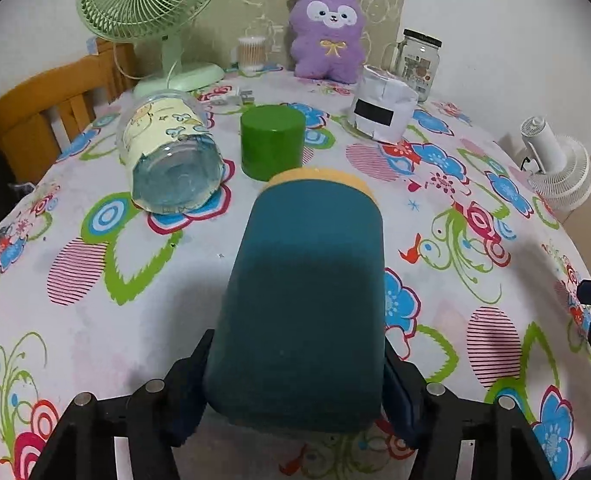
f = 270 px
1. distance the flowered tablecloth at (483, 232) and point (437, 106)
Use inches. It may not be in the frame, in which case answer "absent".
15.0
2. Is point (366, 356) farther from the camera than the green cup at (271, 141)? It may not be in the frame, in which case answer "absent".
No.
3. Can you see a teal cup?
Yes.
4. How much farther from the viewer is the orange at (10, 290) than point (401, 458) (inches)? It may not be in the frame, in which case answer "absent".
absent
